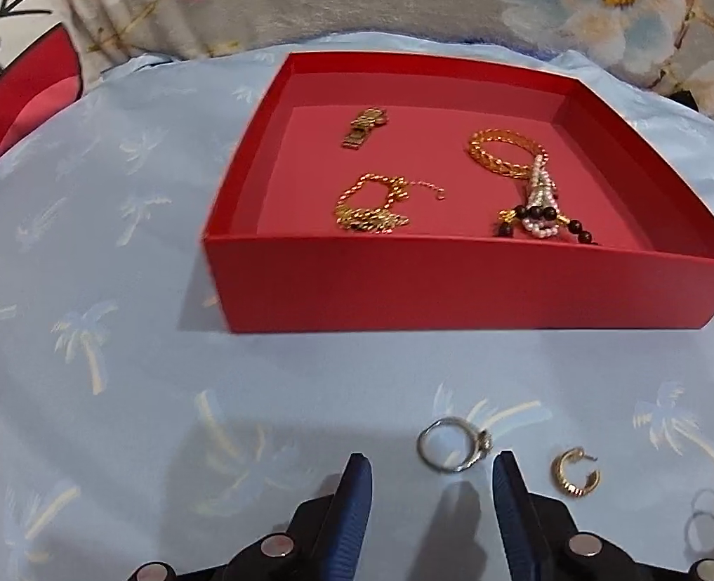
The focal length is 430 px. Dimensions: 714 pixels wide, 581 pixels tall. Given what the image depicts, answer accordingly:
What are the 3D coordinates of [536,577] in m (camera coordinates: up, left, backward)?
(-0.051, -0.031, -0.060)

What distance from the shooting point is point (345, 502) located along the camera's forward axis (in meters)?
0.090

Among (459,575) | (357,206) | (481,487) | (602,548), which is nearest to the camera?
(602,548)

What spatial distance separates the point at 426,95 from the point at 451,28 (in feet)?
0.551

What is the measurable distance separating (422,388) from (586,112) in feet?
0.923

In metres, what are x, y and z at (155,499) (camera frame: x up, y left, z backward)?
(-0.065, 0.070, -0.121)

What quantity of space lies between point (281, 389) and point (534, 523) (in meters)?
0.102

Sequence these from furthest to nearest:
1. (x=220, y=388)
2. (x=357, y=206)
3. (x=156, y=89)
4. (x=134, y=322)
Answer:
(x=156, y=89)
(x=357, y=206)
(x=134, y=322)
(x=220, y=388)

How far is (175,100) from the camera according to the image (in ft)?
1.069

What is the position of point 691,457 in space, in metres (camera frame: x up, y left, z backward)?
(-0.065, -0.135, -0.127)

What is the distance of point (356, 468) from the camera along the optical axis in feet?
0.345

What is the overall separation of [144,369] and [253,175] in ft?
0.350

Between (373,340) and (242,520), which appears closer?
(242,520)

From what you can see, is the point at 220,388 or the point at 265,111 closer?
the point at 220,388

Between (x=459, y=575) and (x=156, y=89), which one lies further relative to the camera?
(x=156, y=89)

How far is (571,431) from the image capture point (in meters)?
0.140

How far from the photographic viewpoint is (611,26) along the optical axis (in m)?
0.362

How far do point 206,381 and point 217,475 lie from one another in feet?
0.126

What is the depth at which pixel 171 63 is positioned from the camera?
16.68 inches

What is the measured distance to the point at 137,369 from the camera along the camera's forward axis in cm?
15.7

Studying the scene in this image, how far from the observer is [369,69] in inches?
12.28

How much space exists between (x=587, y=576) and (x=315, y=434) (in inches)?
3.95

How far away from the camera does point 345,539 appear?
0.081 metres
